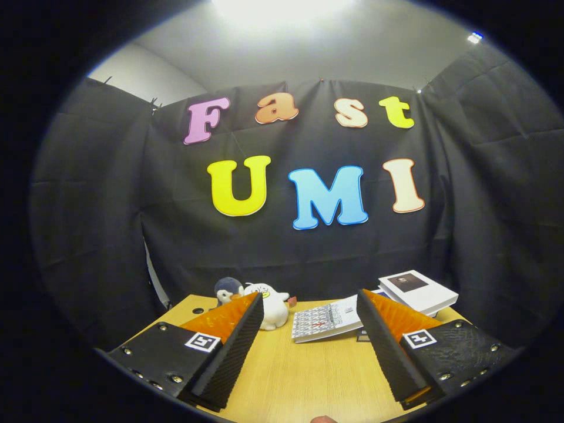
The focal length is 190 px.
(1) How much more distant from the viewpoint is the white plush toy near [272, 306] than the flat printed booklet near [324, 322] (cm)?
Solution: 8.4 centimetres
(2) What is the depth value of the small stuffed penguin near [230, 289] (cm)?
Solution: 55.9 centimetres
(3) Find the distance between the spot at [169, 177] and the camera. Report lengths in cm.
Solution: 95.9 centimetres
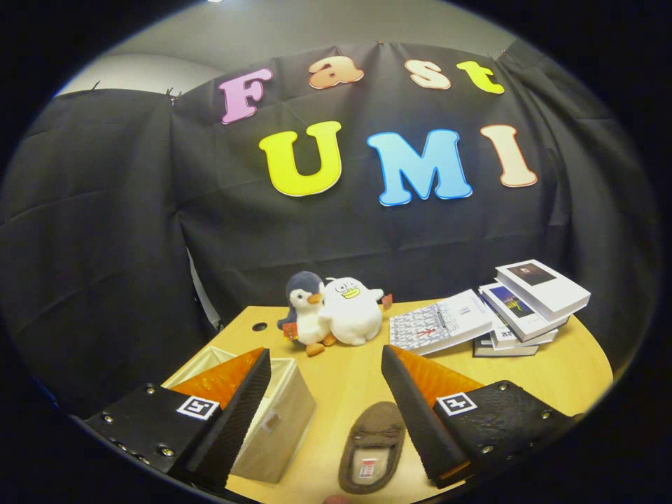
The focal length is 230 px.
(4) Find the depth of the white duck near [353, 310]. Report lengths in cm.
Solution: 55.1 centimetres
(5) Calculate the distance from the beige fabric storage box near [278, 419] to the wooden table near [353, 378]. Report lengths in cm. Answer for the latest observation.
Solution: 24.6 centimetres
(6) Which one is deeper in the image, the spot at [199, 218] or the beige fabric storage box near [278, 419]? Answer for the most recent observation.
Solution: the spot at [199, 218]
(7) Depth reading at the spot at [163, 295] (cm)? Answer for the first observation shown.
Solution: 96.1 centimetres
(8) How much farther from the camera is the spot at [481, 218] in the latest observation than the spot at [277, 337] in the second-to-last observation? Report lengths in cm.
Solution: 22.7 centimetres
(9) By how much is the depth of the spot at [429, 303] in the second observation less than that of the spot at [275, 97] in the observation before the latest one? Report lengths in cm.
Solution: 25.6 centimetres
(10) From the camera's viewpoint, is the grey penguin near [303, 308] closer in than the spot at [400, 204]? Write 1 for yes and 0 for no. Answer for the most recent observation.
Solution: 1
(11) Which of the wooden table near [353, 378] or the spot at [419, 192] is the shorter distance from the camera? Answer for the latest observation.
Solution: the wooden table near [353, 378]
